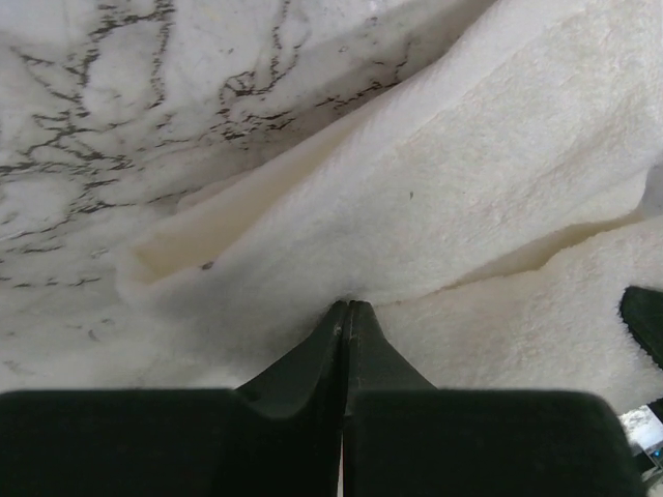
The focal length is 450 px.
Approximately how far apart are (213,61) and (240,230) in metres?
0.042

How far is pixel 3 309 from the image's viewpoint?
0.409 feet

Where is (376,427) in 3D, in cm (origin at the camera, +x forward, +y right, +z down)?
(3.2, 0.3, 1.3)

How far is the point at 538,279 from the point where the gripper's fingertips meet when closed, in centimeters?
6.7

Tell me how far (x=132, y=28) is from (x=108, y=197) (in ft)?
0.133

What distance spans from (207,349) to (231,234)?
52mm

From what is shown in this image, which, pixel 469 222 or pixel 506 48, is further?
pixel 469 222

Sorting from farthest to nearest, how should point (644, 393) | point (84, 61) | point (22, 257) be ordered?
point (644, 393) > point (22, 257) > point (84, 61)

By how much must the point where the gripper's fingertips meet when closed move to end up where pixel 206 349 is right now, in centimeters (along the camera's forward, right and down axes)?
(0.6, -4.8, 1.4)

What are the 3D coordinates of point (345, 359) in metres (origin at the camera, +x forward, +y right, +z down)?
(0.095, 0.003, 0.024)

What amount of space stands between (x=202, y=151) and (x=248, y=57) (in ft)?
0.083

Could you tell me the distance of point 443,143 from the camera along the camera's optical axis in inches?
4.60

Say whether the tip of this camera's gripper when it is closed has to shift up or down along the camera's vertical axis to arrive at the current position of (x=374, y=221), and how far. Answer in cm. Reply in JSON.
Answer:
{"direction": "up", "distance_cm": 2.8}

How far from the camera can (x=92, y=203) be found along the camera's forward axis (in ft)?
0.371

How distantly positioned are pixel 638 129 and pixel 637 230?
45 mm

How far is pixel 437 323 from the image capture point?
147 millimetres

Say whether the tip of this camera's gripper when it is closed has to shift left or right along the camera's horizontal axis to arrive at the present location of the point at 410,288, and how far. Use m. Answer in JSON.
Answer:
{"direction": "right", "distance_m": 0.020}

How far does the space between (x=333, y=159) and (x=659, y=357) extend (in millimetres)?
124

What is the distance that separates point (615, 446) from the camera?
0.030m

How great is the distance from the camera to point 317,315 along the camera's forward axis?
14.7 centimetres

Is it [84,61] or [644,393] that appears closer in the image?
[84,61]

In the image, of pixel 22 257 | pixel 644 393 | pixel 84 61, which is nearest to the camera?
pixel 84 61

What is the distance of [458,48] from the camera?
0.105 meters

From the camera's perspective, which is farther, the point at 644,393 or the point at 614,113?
the point at 644,393

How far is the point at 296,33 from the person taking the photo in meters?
0.101

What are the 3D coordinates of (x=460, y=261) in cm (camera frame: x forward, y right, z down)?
(13.9, 4.1, 0.4)

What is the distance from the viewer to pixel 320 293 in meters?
0.141
